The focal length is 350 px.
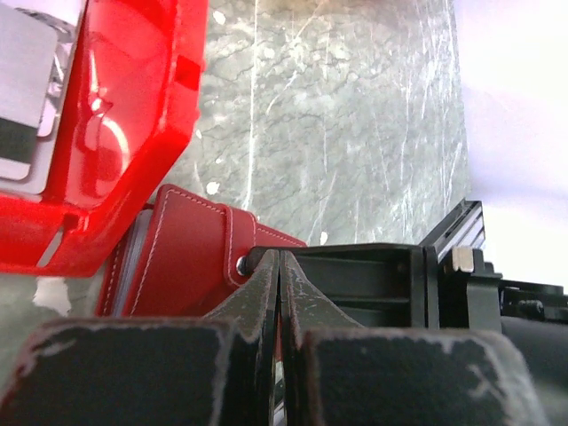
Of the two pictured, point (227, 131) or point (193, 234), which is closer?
point (193, 234)

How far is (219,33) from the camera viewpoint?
0.627 feet

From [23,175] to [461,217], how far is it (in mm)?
582

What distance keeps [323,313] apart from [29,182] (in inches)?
4.20

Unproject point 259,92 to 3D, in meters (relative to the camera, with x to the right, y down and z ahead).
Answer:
(-0.014, -0.076, 0.214)

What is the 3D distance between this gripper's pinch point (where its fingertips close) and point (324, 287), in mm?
23

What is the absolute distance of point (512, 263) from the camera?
624 mm

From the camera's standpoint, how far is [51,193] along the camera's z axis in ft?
0.402

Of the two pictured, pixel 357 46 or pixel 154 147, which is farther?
pixel 357 46

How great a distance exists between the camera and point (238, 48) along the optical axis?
20.1cm

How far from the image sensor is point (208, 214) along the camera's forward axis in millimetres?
160

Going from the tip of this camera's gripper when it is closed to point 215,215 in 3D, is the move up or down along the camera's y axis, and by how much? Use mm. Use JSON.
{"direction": "up", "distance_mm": 19}

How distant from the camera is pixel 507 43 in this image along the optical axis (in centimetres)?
52.6

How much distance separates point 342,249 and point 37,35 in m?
0.139

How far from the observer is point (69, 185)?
0.122m

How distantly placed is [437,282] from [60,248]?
0.421 feet

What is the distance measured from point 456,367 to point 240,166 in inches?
7.12

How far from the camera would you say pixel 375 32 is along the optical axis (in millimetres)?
328

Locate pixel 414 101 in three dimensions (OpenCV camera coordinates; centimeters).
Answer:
(15.2, -13.1, 39.7)

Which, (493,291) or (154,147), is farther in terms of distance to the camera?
(493,291)

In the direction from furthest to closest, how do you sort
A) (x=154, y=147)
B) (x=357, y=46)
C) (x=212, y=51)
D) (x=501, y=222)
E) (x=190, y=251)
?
(x=501, y=222)
(x=357, y=46)
(x=212, y=51)
(x=190, y=251)
(x=154, y=147)

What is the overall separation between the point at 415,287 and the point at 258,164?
4.68 inches

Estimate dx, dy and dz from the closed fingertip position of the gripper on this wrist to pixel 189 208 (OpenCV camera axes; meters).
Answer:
(-0.043, -0.022, 0.005)

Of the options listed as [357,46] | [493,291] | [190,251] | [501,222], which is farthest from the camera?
[501,222]

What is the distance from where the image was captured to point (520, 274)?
623 mm

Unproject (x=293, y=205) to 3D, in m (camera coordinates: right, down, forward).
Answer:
(0.007, -0.007, 0.237)

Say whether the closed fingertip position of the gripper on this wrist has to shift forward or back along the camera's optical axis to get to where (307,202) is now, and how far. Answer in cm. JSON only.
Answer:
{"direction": "forward", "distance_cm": 9.9}
